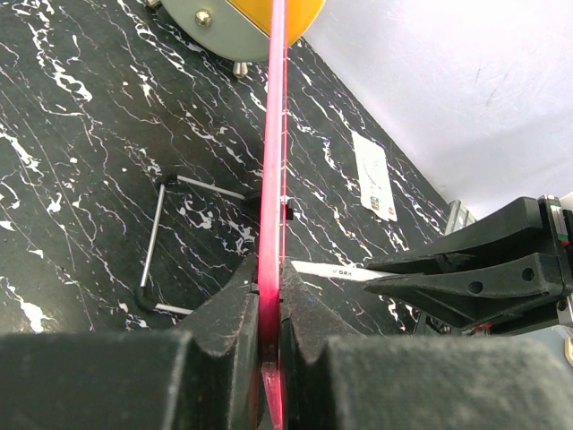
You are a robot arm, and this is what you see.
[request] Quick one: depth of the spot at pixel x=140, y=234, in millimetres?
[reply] 375 millimetres, roughly.
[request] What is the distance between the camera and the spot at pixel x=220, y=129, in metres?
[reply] 0.518 metres.
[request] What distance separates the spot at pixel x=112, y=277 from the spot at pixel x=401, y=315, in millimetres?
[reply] Somewhere around 407 millimetres.
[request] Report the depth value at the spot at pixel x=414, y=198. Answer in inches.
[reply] It's roughly 30.4 inches from the lens.
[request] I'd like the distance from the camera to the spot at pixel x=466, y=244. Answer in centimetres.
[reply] That's 26.1 centimetres.
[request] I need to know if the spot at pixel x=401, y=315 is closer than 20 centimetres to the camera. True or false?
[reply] false
